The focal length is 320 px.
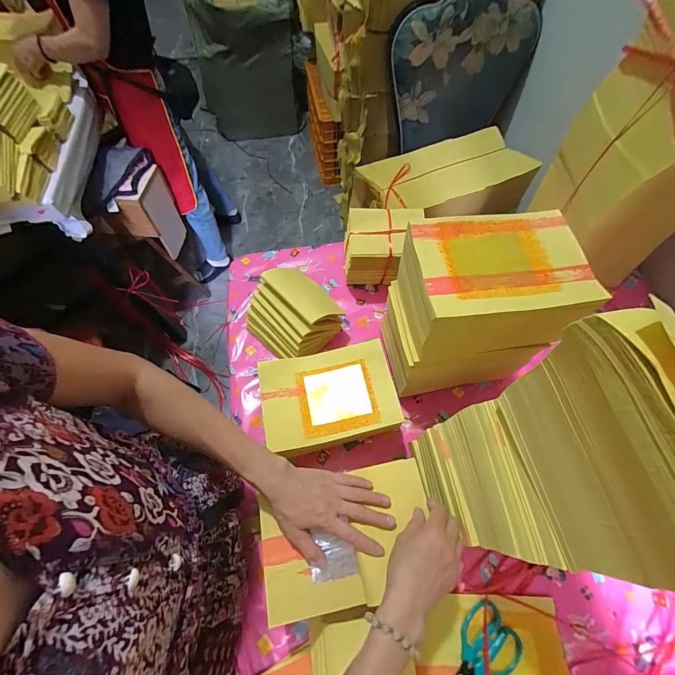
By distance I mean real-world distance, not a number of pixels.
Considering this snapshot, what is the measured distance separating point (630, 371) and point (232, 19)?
217.5 cm

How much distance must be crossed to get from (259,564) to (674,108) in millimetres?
923

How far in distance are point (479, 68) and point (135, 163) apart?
44.33 inches

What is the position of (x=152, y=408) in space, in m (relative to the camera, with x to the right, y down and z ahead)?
(-0.216, 0.083, 0.373)

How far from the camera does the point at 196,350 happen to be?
149.8cm

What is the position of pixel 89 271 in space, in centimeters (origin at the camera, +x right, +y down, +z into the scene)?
(-84.8, -22.5, 109.5)

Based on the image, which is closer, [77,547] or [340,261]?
[77,547]

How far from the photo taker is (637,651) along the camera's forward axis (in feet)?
1.567

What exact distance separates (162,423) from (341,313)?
0.369 metres

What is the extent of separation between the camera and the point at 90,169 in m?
1.102

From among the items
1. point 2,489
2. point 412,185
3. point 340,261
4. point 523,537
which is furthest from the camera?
point 412,185

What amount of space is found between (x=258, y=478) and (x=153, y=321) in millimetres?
1073

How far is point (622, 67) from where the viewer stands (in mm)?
522

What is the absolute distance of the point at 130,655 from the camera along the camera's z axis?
20.3 cm

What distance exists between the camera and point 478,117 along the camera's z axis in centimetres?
114.4

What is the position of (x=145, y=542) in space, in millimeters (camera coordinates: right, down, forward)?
(-148, 158, 247)

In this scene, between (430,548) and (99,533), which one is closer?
(99,533)

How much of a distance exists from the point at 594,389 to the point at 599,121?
0.624 m

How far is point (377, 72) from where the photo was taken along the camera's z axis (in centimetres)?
110.9

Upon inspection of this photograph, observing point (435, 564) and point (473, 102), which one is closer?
point (435, 564)

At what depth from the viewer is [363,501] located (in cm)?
43.8

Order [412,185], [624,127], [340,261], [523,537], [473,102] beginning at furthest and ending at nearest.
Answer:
[473,102] → [412,185] → [340,261] → [624,127] → [523,537]

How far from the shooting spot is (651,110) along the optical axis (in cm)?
48.6
